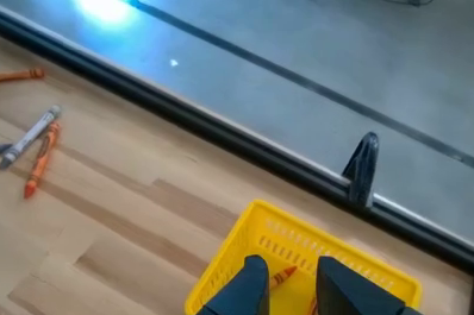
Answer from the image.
Measured from the fingertips, the yellow tray @ (270, 234) is 227 millimetres away.
Centering the tool tip on the orange crayon @ (54, 130) calls for a sideways translation of 221 millimetres left.
Counting only the direction the gripper points, the orange crayon @ (54, 130) is ahead of the jaw tips by 295 millimetres.
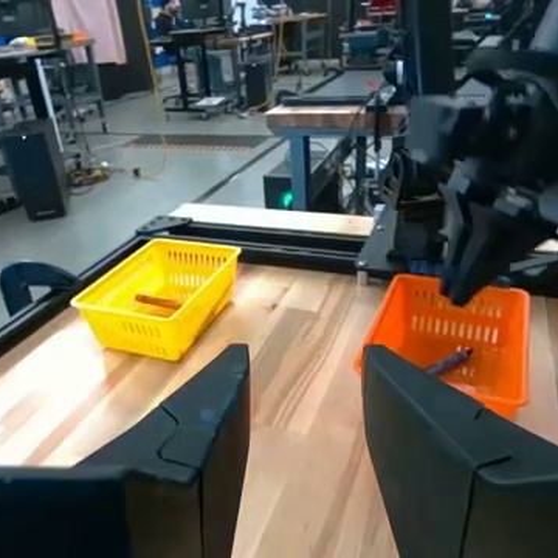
Measured from the fingertips, the orange tray @ (425, 327) is 387 millimetres away.
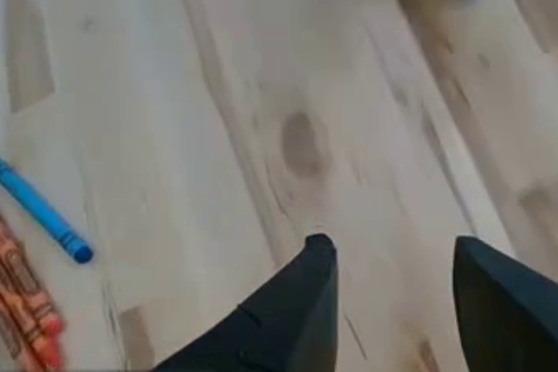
Measured from the fingertips, the blue crayon @ (20, 191) is 245 millimetres away.
